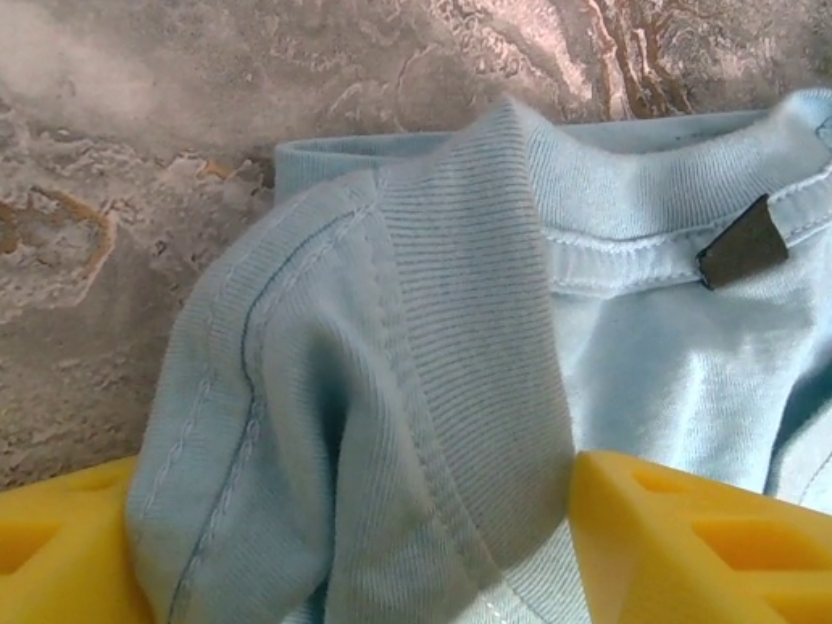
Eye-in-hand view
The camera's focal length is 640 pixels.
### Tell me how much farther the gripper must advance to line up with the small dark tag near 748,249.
4.6cm

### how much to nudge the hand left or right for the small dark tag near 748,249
7.5cm to the right

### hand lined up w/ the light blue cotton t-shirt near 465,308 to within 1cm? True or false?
False

